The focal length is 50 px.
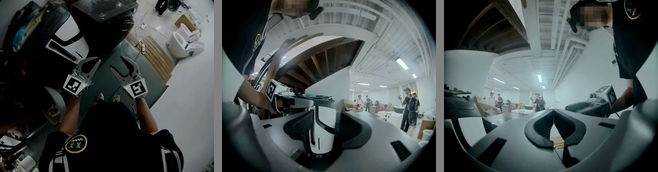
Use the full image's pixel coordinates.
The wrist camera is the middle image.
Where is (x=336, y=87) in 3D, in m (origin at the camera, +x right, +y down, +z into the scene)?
(0.281, 0.072, 1.914)

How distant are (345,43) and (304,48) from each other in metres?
0.866

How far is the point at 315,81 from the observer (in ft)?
6.001

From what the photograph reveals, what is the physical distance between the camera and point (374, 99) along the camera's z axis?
14.444 ft

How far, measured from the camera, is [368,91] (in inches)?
182.90

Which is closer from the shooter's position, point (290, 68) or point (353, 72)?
point (290, 68)

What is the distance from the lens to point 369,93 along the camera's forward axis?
471.8 cm

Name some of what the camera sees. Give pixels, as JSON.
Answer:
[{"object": "washing machine", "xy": [388, 117]}]

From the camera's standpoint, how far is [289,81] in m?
1.088

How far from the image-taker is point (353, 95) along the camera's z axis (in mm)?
5727

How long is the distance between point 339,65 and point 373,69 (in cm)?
189.4

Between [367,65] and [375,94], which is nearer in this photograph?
[367,65]

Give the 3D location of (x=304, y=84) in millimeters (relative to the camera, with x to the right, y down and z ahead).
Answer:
(-943, -43, 1801)

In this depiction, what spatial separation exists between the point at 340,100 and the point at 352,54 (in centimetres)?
171.4

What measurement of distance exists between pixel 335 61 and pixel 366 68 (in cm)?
188.5

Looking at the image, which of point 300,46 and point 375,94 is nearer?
point 300,46

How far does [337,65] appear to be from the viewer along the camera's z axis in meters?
1.743

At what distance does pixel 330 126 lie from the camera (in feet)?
1.770
